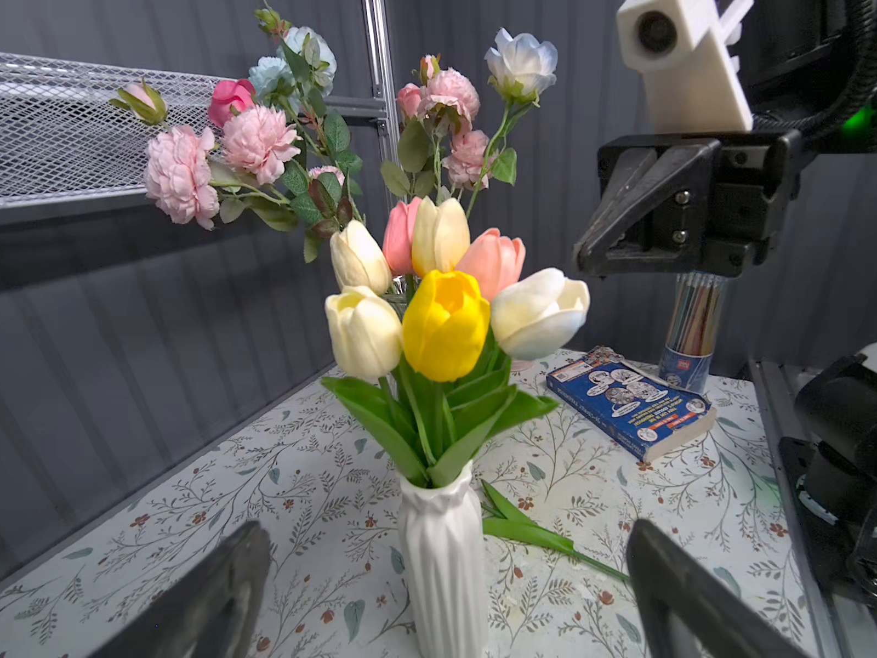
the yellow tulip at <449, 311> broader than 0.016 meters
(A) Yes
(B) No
(A)
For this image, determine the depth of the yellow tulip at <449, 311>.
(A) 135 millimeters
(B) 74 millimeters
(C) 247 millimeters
(A)
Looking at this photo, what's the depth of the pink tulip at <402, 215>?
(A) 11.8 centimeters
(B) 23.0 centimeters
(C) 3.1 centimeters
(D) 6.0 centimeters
(B)
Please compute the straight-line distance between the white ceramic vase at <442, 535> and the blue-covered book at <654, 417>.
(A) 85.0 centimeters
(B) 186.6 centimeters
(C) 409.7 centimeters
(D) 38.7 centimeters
(D)
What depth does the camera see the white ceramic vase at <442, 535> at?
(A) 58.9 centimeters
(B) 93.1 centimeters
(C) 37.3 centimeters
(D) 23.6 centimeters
(D)
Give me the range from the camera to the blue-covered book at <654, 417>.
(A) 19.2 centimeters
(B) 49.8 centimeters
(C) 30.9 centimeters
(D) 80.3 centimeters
(B)
